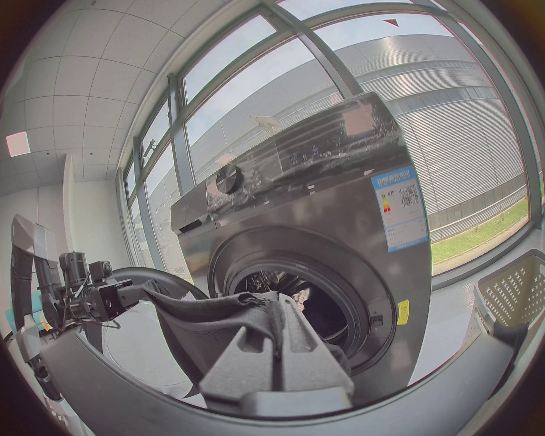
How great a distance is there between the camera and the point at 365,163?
174mm

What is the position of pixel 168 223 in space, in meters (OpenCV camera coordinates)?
(-1.345, 0.073, 1.663)

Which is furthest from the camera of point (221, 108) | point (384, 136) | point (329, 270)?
point (221, 108)

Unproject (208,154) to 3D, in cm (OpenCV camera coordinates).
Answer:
(-58.7, -57.7, 123.1)

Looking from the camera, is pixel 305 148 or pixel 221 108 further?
pixel 221 108

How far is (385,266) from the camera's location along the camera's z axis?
0.597ft

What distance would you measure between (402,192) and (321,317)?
0.498 meters

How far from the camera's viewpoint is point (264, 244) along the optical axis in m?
0.278

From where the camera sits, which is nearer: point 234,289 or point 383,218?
point 383,218

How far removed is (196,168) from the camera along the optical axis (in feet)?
4.350

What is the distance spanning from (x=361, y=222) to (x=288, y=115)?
0.960m

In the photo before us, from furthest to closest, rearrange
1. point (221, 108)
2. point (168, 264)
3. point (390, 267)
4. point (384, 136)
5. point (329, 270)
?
1. point (168, 264)
2. point (221, 108)
3. point (329, 270)
4. point (390, 267)
5. point (384, 136)

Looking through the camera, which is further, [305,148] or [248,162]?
[248,162]

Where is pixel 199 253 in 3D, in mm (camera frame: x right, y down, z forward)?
(-198, 98, 368)

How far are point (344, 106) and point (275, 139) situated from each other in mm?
124

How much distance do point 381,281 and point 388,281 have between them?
0.010 m

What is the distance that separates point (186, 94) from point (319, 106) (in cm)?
158.7

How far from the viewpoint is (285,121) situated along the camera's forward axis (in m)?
0.874

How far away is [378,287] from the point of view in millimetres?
193

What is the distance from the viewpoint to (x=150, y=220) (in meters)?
1.909

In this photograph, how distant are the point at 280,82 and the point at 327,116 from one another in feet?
3.512

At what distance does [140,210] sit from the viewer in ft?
6.121

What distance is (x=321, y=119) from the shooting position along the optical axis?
0.194m
